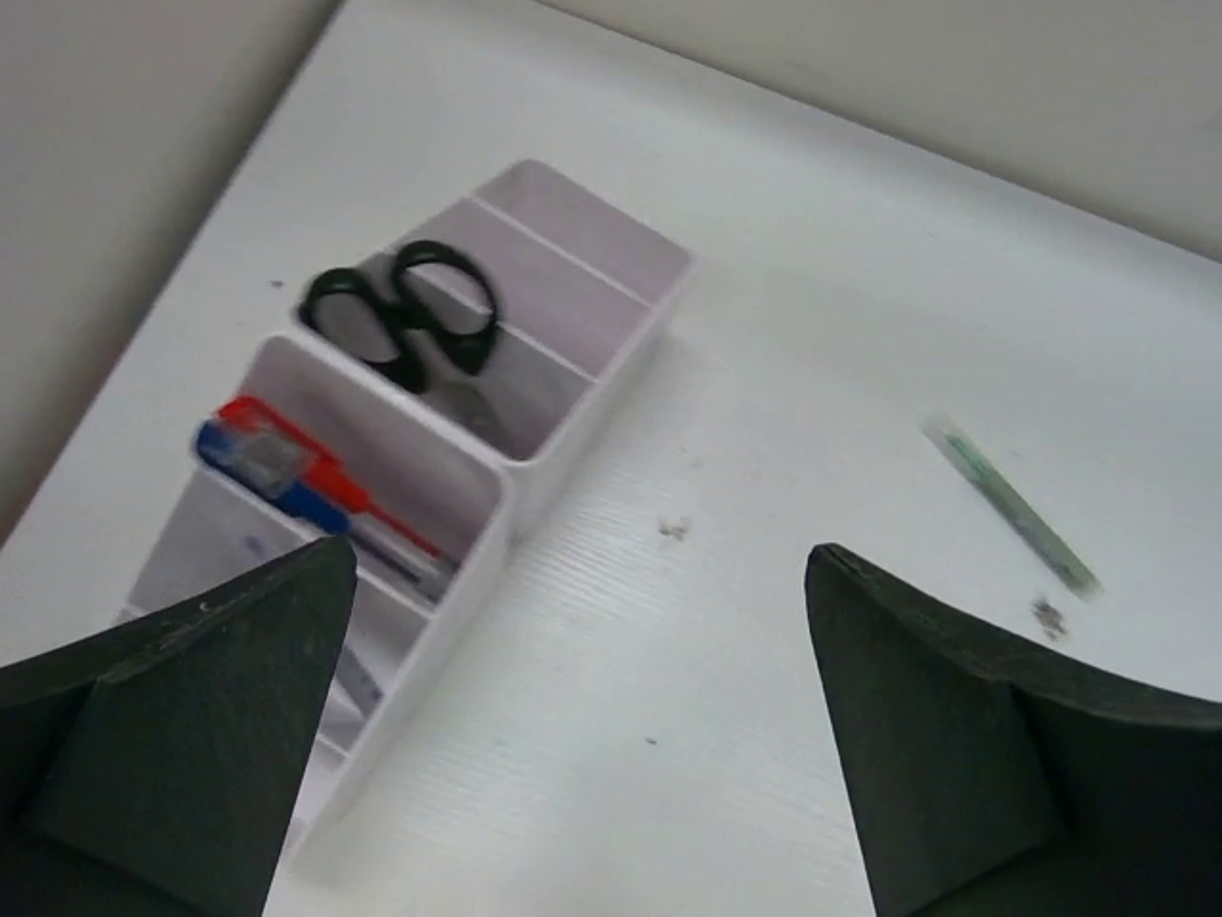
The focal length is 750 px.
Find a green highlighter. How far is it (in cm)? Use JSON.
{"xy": [944, 434], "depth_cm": 40.0}
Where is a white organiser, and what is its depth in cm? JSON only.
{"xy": [587, 277], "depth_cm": 30.5}
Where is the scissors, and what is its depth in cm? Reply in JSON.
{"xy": [401, 314], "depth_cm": 24.8}
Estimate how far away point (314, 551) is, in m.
0.133
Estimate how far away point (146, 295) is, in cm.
38.3
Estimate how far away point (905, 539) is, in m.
0.380
